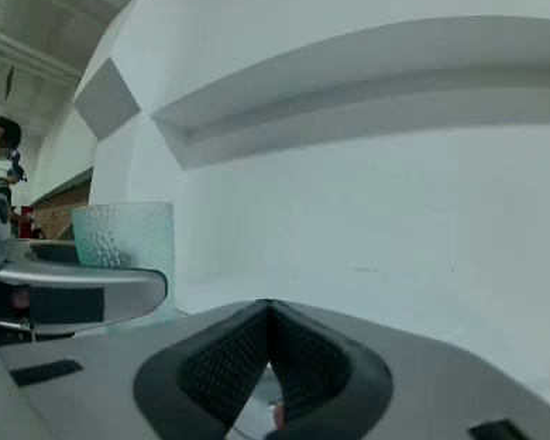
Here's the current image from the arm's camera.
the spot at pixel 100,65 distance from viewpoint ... 44.8cm
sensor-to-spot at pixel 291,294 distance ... 48.8cm
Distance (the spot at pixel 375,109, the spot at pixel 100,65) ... 81.3cm
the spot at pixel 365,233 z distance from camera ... 42.4cm
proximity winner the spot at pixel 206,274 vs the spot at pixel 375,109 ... The spot at pixel 375,109
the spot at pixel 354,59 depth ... 36.3cm
